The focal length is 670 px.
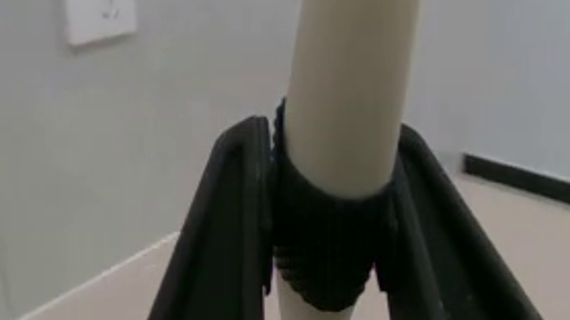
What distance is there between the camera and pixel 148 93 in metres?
0.787

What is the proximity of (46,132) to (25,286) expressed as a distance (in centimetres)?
16.7

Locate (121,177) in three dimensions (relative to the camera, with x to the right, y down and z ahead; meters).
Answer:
(-0.191, 0.021, 0.781)

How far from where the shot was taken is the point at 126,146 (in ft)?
2.544

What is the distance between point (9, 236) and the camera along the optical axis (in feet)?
2.206

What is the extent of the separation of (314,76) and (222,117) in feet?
2.660

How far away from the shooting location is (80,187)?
73.4 centimetres

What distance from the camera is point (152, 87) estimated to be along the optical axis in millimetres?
788

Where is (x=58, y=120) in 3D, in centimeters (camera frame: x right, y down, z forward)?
(-23.5, -4.1, 69.0)

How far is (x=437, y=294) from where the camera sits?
0.081 m

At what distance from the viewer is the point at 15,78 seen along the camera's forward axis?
63.9 cm

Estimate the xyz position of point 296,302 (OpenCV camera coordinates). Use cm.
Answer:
(0.2, 2.5, 11.5)

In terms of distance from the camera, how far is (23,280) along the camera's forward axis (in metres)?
0.699

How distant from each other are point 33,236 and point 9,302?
0.240 feet

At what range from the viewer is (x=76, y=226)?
742 millimetres

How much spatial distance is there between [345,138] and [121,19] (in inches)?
26.65

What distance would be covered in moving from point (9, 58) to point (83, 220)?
0.675ft

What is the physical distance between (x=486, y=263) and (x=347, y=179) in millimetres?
22
